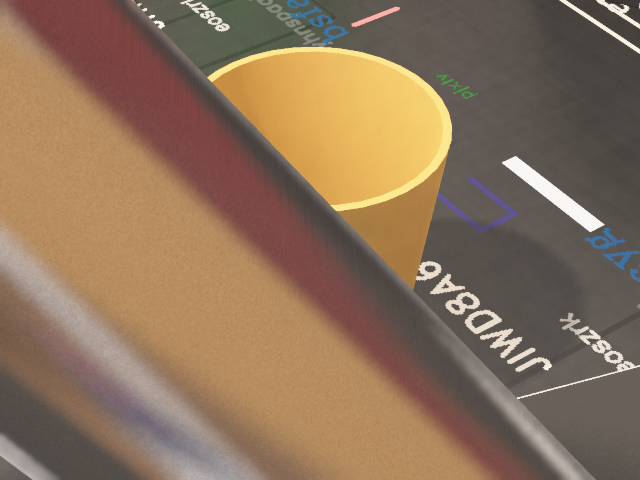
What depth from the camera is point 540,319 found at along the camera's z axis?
2.002 feet

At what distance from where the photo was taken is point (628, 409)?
56.4cm

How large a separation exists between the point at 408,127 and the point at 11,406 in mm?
308

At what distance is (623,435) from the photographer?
554 mm

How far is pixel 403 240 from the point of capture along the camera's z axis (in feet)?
1.70

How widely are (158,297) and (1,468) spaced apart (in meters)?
0.31

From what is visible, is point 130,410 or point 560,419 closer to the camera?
point 130,410

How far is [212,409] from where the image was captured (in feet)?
0.89

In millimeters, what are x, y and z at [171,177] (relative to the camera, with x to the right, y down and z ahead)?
(-24, -10, 258)

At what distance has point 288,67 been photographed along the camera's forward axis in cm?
55.9

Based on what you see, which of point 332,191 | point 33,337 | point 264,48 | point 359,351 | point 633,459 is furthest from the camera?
point 264,48

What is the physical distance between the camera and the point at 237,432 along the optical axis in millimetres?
274

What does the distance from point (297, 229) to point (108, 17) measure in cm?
5.2

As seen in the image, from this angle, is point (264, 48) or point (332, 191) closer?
point (332, 191)

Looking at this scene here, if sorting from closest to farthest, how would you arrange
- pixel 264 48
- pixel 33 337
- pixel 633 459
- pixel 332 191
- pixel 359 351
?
1. pixel 33 337
2. pixel 359 351
3. pixel 633 459
4. pixel 332 191
5. pixel 264 48

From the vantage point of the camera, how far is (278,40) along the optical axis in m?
0.75

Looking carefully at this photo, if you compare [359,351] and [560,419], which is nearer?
[359,351]

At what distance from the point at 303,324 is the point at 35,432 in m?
0.05

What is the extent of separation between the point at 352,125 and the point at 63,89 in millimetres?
332

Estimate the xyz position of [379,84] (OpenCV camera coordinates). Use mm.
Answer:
(21, -55, 556)

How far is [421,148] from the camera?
549 millimetres

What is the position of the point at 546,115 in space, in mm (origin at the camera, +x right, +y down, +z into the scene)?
(103, -57, 711)
